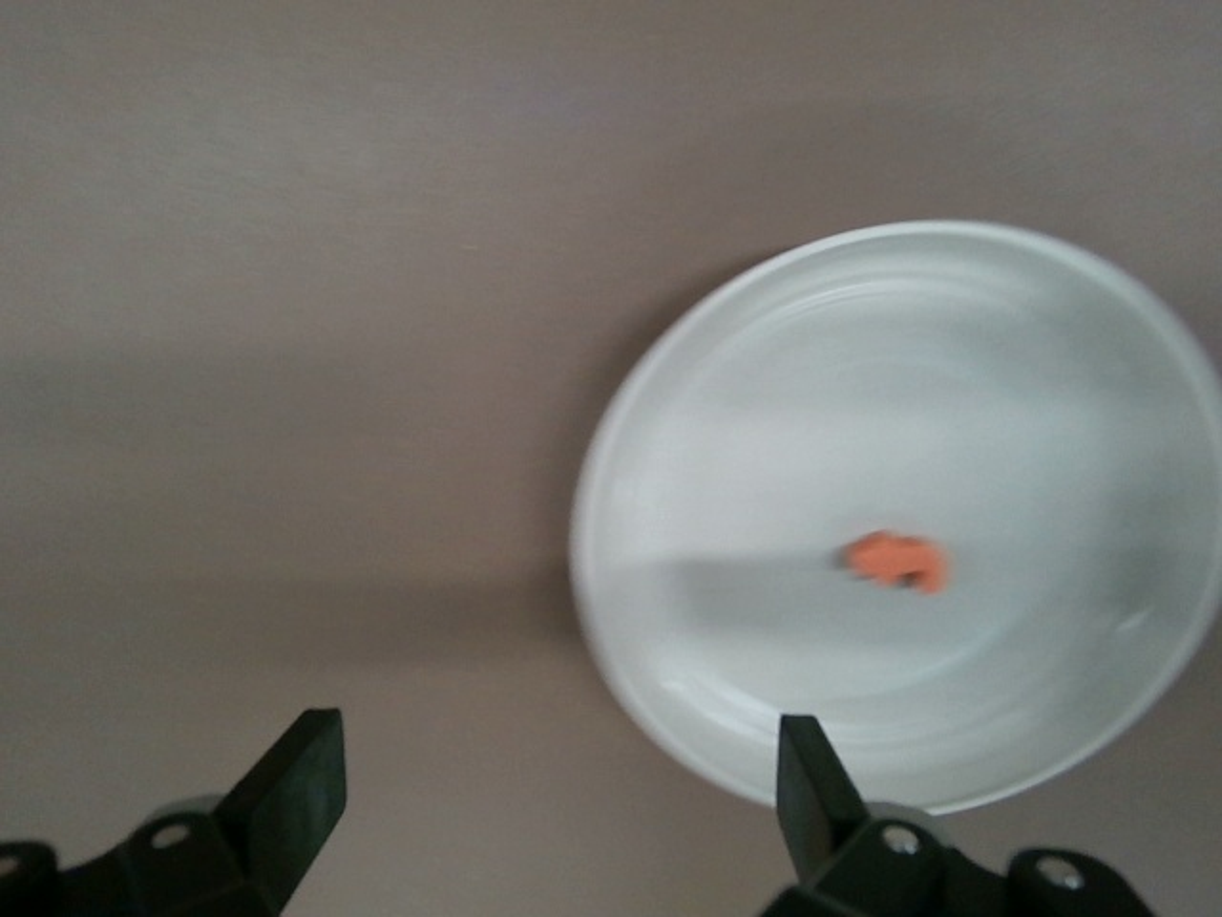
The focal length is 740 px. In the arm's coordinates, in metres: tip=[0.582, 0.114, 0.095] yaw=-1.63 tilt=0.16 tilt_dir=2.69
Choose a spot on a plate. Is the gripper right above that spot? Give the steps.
Plate: at (764, 480)
Spot straight below the gripper: (594, 582)
Gap right in the image ≈ 0.056 m
Gap up in the image ≈ 0.030 m
Image right, in the arm's axes = (cos(yaw), sin(yaw)) = (cos(-1.63), sin(-1.63)) = (-0.059, -0.998)
Image up, in the arm's axes = (-sin(yaw), cos(yaw)) = (0.998, -0.059)
Move = gap right · image right + gap up · image up = 0.056 · (-0.059, -0.998) + 0.030 · (0.998, -0.059) = (0.027, -0.058) m
Target = tip + move = (0.582, 0.114) + (0.027, -0.058) = (0.609, 0.056) m
Length of the move = √(0.027² + (-0.058)²) = 0.064 m
Lined up (within 0.02 m)? 0.064 ≥ 0.02, so no
